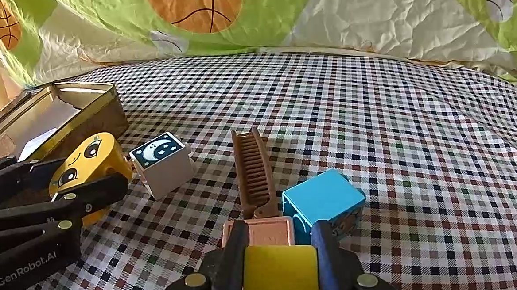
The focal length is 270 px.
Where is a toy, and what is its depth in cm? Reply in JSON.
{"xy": [325, 197], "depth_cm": 14.9}
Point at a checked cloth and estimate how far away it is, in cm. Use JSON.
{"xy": [485, 205], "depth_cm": 16.7}
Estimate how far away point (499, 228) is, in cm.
15.0
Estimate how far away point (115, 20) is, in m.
0.363
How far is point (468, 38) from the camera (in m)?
0.320
